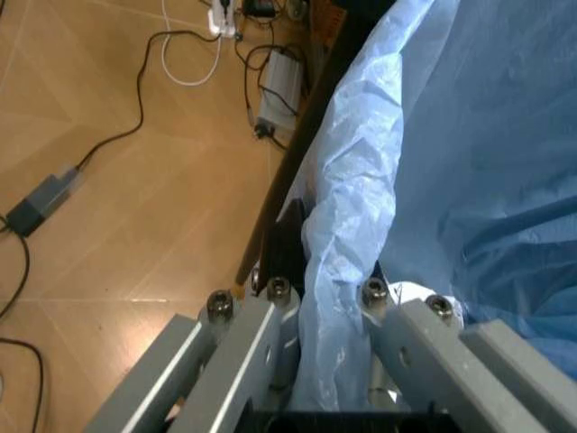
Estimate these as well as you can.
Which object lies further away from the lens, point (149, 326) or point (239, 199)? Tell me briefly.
Point (239, 199), I'd say.

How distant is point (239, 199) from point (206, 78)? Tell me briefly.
About 378 millimetres.

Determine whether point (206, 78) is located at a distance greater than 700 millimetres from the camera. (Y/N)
Y.

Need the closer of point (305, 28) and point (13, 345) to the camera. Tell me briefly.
Point (13, 345), I think.

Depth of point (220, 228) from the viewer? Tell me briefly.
902 millimetres.

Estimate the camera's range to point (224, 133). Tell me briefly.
Roughly 1010 millimetres.

